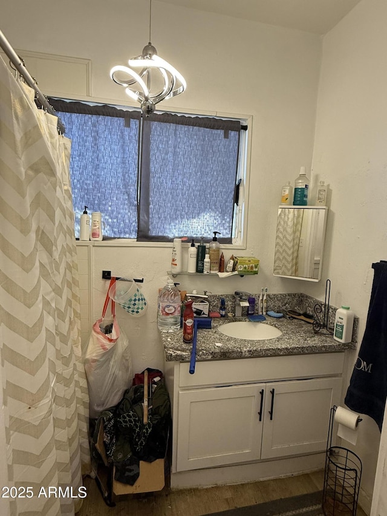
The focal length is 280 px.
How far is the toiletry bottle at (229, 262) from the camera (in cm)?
191.5
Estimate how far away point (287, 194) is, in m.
1.926
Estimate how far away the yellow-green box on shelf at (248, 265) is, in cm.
189.4
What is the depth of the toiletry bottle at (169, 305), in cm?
176.6
